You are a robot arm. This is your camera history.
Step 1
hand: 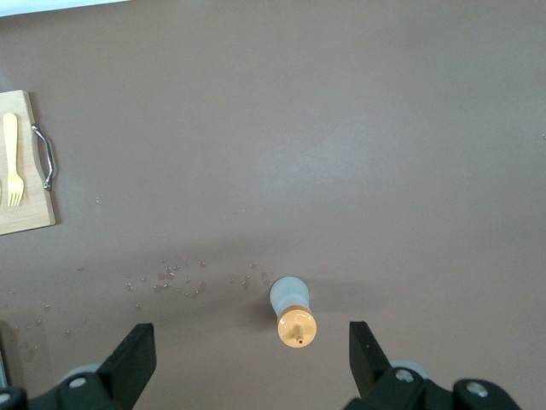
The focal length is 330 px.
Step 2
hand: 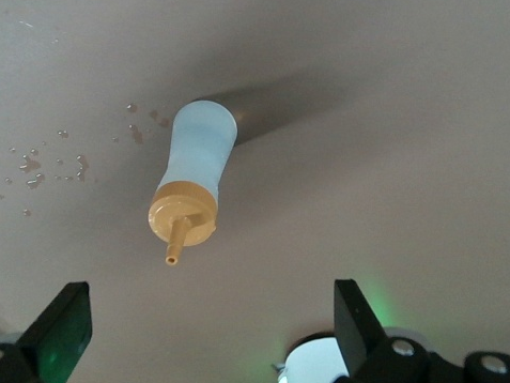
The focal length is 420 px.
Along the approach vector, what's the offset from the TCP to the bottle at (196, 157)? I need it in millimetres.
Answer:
218 mm
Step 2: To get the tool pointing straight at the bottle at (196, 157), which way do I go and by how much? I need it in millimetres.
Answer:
28 mm left / 14 mm up
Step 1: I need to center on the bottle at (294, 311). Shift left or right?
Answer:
Right
